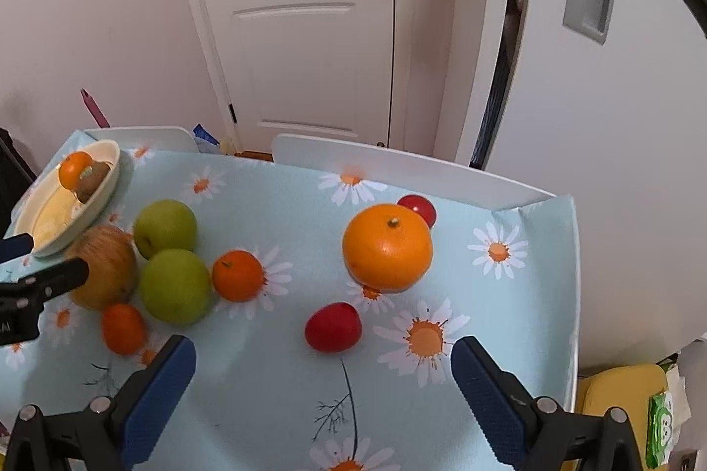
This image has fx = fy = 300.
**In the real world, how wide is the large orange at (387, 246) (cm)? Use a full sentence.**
The physical width of the large orange at (387, 246) comes out to 5.9 centimetres.

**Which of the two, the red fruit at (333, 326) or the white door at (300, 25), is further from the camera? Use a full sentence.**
Of the red fruit at (333, 326) and the white door at (300, 25), the more remote from the camera is the white door.

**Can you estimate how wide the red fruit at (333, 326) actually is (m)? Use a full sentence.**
A grasp on the red fruit at (333, 326) requires a jaw opening of about 0.036 metres.

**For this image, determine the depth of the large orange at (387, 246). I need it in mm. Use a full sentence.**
From the lens, the large orange at (387, 246) is about 181 millimetres away.

